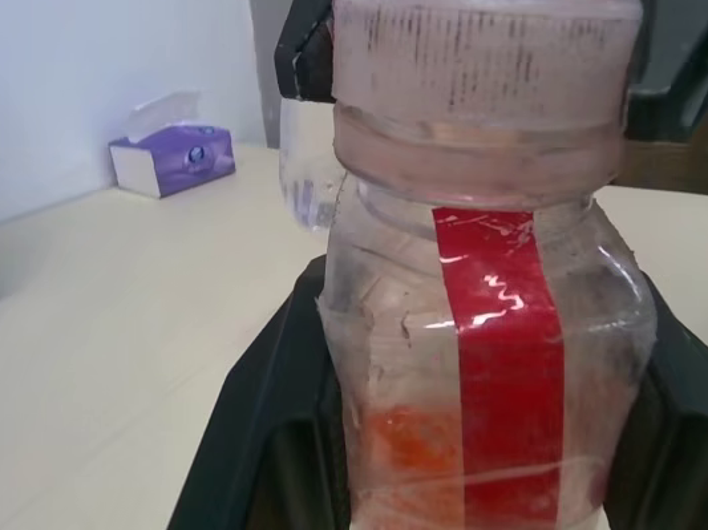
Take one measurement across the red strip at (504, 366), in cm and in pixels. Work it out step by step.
Actual span ~ 1.1 cm
Endpoints: (459, 371), (564, 360)
Apparent span = sqrt((564 - 459)**2 + (371 - 360)**2) = 106 px
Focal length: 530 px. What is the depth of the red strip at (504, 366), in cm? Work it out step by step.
Depth = focal length * actual span / apparent span = 530 * 1.1 / 106 = 5.5 cm
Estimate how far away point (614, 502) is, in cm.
6.8
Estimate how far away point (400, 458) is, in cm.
6.3
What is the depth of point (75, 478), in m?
0.258
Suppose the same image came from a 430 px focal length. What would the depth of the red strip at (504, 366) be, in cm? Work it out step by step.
Depth = focal length * actual span / apparent span = 430 * 1.1 / 106 = 4.5 cm
